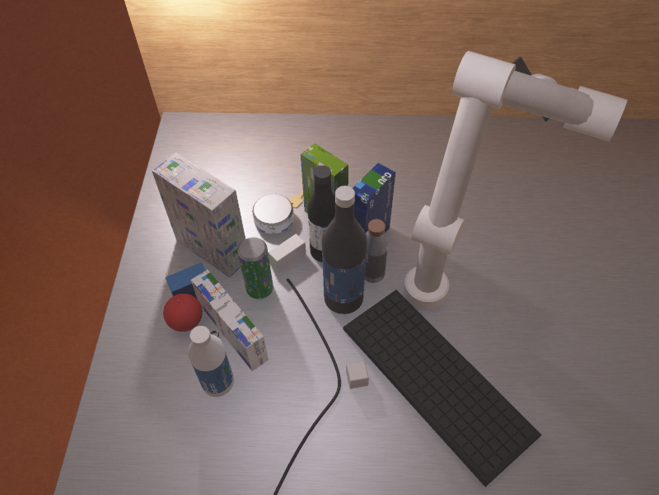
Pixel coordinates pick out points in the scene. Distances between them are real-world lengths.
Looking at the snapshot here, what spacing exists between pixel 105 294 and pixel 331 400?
4.054 ft

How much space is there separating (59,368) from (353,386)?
3.927 ft

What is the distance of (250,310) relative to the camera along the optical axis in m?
1.168

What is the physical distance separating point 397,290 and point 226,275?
337 mm

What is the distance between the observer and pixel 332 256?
3.348ft

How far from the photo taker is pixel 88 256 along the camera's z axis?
6.983ft

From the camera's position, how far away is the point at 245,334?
1.036 metres

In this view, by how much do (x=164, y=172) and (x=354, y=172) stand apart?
1.472ft

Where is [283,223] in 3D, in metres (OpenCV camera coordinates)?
(-0.093, -0.049, 1.253)

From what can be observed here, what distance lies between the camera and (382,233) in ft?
3.594

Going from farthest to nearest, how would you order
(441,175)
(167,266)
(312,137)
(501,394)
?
(312,137)
(167,266)
(501,394)
(441,175)

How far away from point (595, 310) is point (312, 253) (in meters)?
0.548

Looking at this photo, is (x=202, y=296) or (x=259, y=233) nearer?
(x=202, y=296)

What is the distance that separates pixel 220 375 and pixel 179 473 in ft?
0.543

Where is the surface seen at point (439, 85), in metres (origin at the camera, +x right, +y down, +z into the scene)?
(0.252, -0.370, 1.409)

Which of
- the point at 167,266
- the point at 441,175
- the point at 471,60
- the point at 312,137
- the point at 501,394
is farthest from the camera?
the point at 312,137

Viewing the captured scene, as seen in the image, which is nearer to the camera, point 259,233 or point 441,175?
point 441,175

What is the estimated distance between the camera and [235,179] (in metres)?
1.366

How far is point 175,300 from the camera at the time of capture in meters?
1.108

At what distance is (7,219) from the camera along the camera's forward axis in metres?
2.229

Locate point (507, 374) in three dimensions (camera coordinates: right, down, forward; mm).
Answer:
(313, 223, 1085)

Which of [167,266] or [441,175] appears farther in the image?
[167,266]

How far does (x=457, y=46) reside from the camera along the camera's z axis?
1324 millimetres
